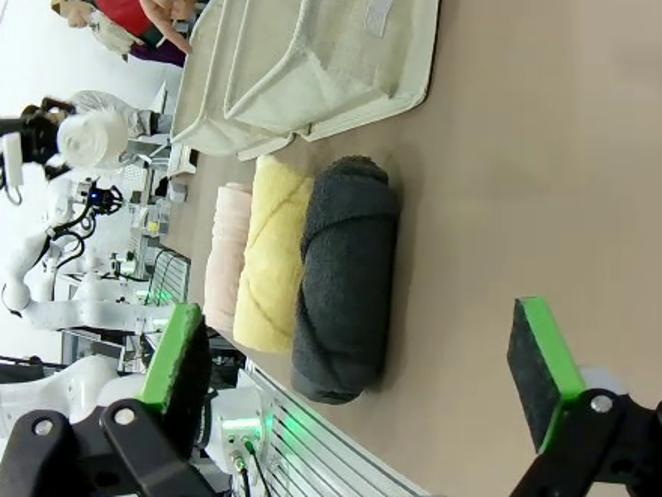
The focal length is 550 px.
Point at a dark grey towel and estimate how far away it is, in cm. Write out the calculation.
Pixel: (349, 232)
Endpoints: (302, 276), (389, 284)
Size in the image = √((389 − 302)² + (284 − 276)²) = 87 px
Real size ≈ 7.6 cm
Distance from the camera = focal length × real size / size in the image = 550 × 7.6 / 87 = 48.0 cm
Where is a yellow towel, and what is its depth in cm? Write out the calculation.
Pixel: (270, 282)
Endpoints: (260, 350), (286, 167)
Size in the image = √((286 − 260)² + (350 − 167)²) = 185 px
Real size ≈ 21.4 cm
Distance from the camera = focal length × real size / size in the image = 550 × 21.4 / 185 = 63.6 cm
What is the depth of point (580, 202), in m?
0.321
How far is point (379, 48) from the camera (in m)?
0.480
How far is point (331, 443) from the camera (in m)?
0.805
